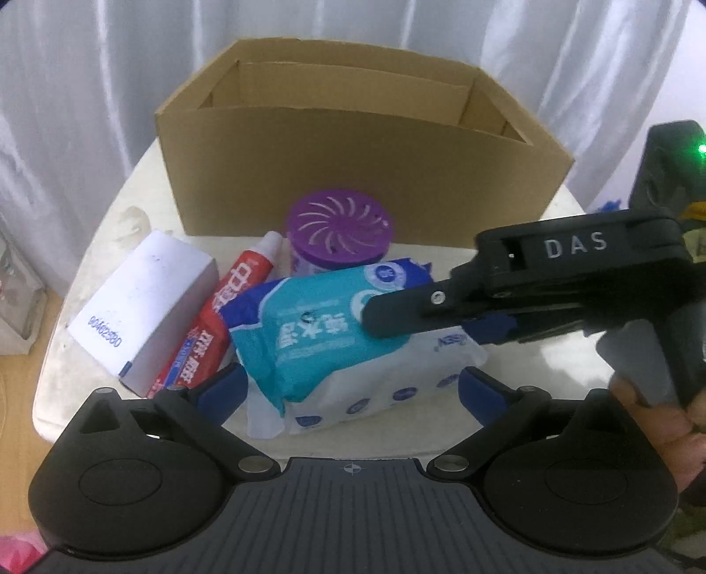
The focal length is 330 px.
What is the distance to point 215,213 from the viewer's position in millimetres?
236

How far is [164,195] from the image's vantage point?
0.271m

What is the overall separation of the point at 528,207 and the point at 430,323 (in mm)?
194

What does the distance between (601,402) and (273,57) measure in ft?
1.425

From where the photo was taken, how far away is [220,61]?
245mm

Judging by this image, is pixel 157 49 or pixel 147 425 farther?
pixel 157 49

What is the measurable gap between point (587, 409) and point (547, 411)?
0.013m

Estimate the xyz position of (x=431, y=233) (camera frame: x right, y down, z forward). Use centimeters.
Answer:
(6.2, -5.0, 28.0)

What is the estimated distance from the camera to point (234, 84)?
0.999ft

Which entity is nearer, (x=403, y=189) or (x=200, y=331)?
(x=200, y=331)

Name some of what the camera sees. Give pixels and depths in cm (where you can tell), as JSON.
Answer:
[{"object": "red toothpaste tube", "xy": [220, 309], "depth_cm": 18.1}, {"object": "white box", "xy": [146, 304], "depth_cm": 16.5}, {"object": "purple-lidded air freshener", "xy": [337, 233], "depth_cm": 19.7}, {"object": "green light", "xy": [703, 149]}, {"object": "open cardboard box", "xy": [353, 163], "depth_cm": 21.4}]

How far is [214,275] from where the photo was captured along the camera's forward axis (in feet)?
0.663

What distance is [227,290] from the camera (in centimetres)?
19.7

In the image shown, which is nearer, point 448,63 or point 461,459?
point 461,459

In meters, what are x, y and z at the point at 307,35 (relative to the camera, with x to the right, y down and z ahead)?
(-0.081, -0.397, 0.396)

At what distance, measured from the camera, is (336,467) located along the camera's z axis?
0.061 m

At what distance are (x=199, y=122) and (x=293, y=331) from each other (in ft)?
0.479

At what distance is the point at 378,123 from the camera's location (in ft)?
0.617
